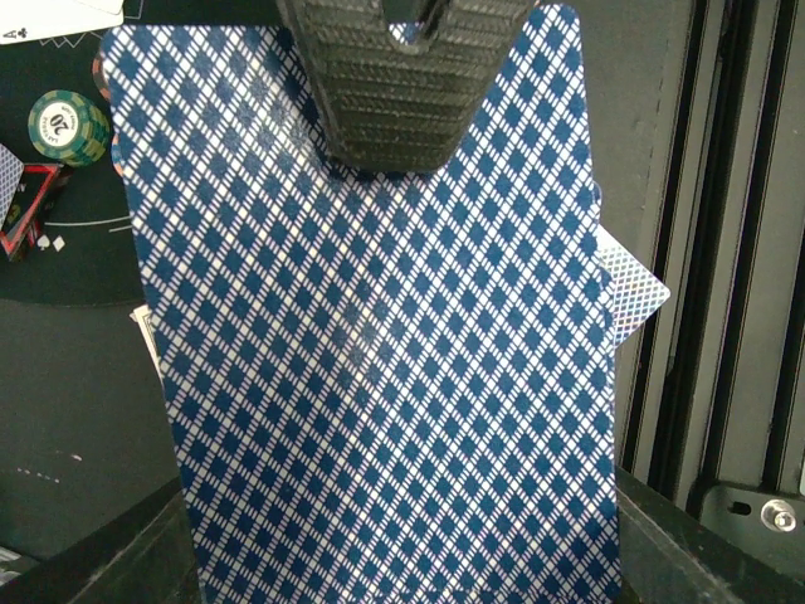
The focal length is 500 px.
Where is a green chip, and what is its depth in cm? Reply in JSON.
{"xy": [66, 126], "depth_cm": 28.3}
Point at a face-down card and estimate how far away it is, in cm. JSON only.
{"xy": [635, 296], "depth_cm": 25.9}
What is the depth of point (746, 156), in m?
0.255
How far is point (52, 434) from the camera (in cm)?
30.5
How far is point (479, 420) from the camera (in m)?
0.070
